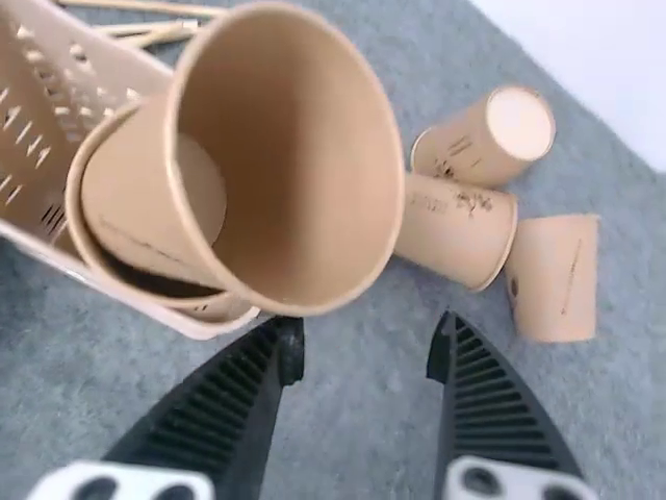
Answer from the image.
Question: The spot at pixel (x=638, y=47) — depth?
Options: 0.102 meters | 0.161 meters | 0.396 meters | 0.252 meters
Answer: 0.396 meters

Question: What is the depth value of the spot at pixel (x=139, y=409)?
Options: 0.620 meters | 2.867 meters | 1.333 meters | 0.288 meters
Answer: 0.288 meters

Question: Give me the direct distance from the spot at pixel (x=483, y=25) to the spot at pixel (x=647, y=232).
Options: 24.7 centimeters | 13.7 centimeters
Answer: 24.7 centimeters

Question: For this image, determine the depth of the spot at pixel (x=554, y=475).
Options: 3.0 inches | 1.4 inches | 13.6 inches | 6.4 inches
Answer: 3.0 inches

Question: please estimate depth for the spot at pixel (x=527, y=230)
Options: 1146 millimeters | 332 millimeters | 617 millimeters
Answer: 332 millimeters

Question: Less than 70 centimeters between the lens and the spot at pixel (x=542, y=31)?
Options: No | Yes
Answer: Yes

